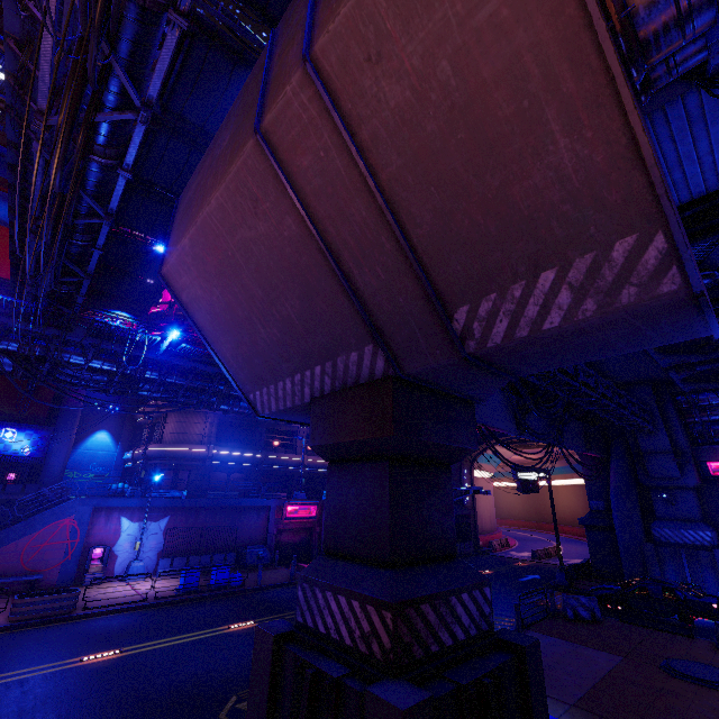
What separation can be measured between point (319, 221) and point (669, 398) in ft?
89.5

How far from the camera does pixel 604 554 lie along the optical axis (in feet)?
86.2

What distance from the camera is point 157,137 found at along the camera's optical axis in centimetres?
1497

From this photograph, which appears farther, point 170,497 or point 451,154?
point 170,497

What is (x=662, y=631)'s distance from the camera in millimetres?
15523

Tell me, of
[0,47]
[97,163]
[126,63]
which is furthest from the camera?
[0,47]

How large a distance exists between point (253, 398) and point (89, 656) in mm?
10907

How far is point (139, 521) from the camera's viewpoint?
23.4 meters

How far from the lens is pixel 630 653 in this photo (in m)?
13.3

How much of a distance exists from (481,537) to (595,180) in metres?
43.5

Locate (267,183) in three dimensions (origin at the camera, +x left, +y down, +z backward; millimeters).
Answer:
(1622, -3114, -6367)

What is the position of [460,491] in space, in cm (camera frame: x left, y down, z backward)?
(-1097, 1440, -3922)

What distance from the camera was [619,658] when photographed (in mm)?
12766

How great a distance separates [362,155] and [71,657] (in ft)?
58.4

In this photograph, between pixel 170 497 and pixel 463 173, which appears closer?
pixel 463 173

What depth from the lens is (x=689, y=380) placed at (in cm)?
2052

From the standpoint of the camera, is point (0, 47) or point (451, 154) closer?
point (451, 154)

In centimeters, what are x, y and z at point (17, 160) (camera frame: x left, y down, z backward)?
(1488, -867, -1563)

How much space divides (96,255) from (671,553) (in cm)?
3473

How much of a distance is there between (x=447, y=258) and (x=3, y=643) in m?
20.2

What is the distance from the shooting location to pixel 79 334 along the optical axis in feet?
58.7

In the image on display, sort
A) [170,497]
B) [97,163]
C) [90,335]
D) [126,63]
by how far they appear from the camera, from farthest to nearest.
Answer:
[170,497]
[90,335]
[97,163]
[126,63]

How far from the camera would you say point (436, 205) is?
195 inches
